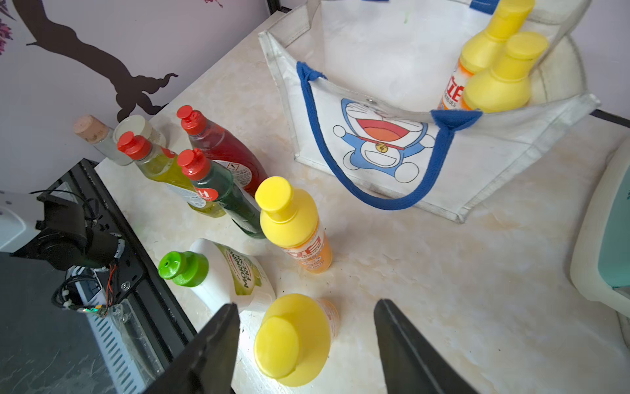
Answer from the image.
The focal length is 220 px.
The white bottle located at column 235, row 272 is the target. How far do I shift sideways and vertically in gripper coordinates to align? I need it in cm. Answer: The in-plane displacement from the gripper axis to the white bottle located at column 235, row 272 amounts to 8.8 centimeters to the left and 11.6 centimeters down.
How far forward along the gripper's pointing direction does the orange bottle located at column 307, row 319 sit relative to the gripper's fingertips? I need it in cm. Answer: Moving straight along its axis, the tool tip reaches the level of the orange bottle located at column 307, row 319 after 3.7 centimeters.
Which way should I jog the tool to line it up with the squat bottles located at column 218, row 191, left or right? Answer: To bring the tool in line with the squat bottles located at column 218, row 191, nudge it left.
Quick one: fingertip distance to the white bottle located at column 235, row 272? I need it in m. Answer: From the fingertips, the distance to the white bottle located at column 235, row 272 comes to 0.198 meters.
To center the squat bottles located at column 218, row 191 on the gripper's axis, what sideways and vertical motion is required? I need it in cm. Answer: To center the squat bottles located at column 218, row 191 on the tool axis, the gripper moves 11.3 centimeters to the left and 3.7 centimeters down.
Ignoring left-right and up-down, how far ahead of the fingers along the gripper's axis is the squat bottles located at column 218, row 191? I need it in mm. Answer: In the gripper's forward direction, the gap from the tips to the squat bottles located at column 218, row 191 measures 182 millimeters.
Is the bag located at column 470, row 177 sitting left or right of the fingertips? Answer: Measured against the claw, the bag located at column 470, row 177 lies right.
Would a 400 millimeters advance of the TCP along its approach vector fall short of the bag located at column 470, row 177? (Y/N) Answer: N
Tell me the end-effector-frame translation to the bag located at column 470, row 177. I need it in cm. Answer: Measured from the fingertips in the gripper's own frame, the bag located at column 470, row 177 lies 21.0 centimeters to the right, 2.6 centimeters down and 20.1 centimeters forward.
